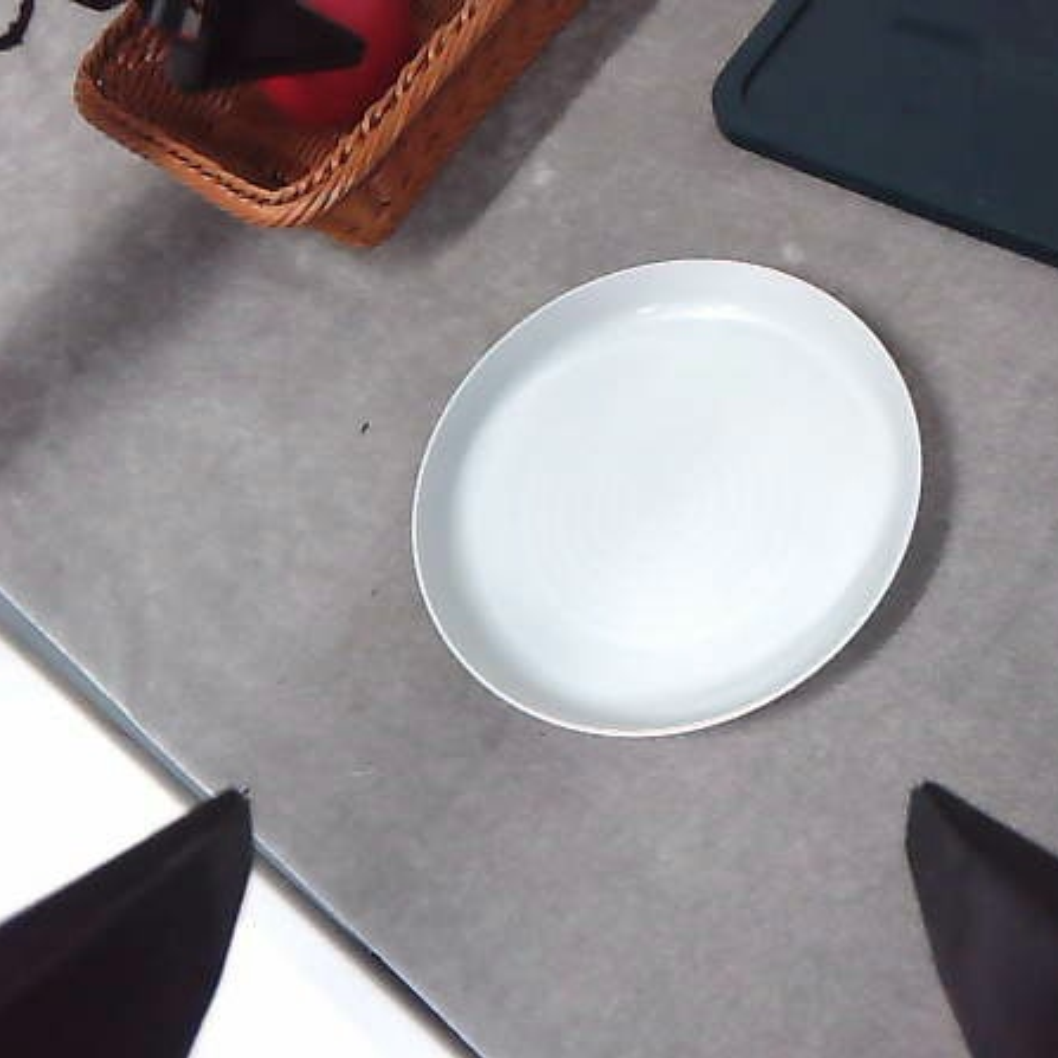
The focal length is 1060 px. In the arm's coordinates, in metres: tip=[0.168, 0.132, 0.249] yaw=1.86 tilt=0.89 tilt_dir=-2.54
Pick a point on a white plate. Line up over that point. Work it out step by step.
White plate: at (671, 498)
Going straight down, the gripper lands at: (852, 992)
Error right in the picture ≈ -0.046 m
Error up in the picture ≈ 0.168 m
Picture right, in the arm's axes = (cos(yaw), sin(yaw)) = (cos(1.86), sin(1.86)) = (-0.285, 0.958)
Picture up, in the arm's axes = (-sin(yaw), cos(yaw)) = (-0.958, -0.285)
Move = error right · picture right + error up · picture up = -0.046 · (-0.285, 0.958) + 0.168 · (-0.958, -0.285) = (-0.148, -0.092) m
New position = tip + move = (0.168, 0.132) + (-0.148, -0.092) = (0.020, 0.040) m
Length of the move = √((-0.148)² + (-0.092)²) = 0.174 m
Lined up before the move (within 0.02 m)? 0.174 ≥ 0.02, so no
